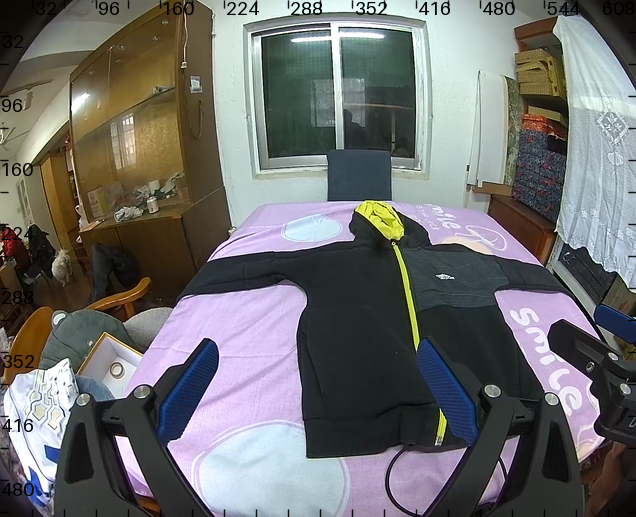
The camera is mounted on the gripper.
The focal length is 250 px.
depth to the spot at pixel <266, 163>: 1.54 meters
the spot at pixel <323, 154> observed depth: 1.50 meters
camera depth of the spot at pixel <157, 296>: 1.36 meters
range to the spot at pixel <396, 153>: 1.42 meters
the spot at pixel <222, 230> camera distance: 1.51 meters
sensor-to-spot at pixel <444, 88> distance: 1.03 meters
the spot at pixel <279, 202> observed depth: 1.55 meters
